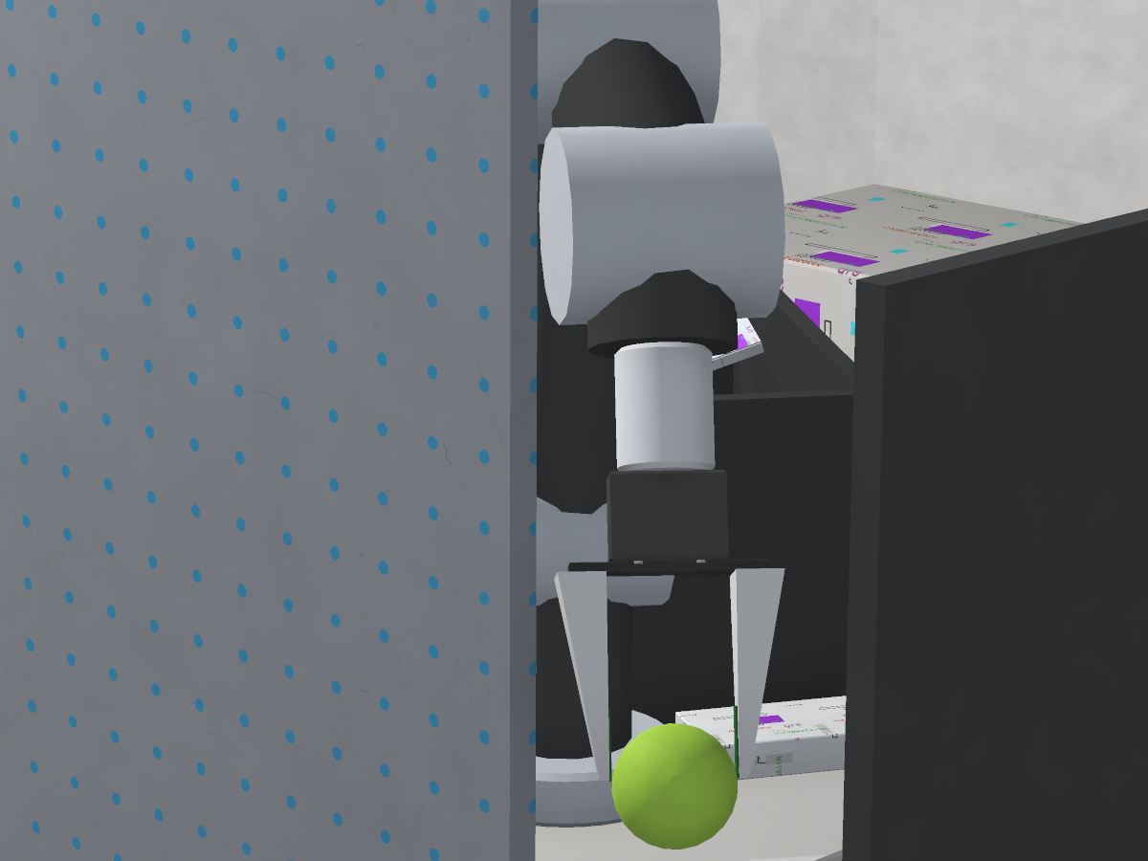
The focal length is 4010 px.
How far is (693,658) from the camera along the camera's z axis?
261.8 cm

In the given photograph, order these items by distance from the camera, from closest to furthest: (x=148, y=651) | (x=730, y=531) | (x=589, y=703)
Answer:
(x=589, y=703) < (x=148, y=651) < (x=730, y=531)

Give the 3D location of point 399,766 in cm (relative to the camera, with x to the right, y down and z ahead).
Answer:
(-9.7, 18.7, 223.1)

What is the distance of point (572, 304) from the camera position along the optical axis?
7.110 feet

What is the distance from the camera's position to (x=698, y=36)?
224.1 centimetres

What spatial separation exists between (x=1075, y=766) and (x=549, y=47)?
512mm

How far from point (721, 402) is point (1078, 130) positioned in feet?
9.33

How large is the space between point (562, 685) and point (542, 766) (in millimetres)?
51

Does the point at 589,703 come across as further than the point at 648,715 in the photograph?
No

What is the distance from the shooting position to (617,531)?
2.17 meters

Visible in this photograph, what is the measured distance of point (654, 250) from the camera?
2.15 meters

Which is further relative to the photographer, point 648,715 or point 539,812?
point 648,715

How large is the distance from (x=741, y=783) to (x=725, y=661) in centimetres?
12.2

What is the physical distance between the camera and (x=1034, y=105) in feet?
17.58

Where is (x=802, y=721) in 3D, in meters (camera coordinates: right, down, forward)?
(0.146, 0.186, 2.565)

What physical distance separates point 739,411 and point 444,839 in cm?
46.9

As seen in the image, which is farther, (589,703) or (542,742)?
(542,742)

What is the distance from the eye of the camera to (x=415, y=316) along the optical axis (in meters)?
2.15

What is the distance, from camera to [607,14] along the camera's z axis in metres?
2.23

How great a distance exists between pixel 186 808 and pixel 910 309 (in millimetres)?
561

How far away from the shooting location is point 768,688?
2633mm

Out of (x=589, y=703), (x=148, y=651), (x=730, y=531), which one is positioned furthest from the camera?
(x=730, y=531)

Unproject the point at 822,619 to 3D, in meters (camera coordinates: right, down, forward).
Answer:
(0.163, 0.124, 2.627)
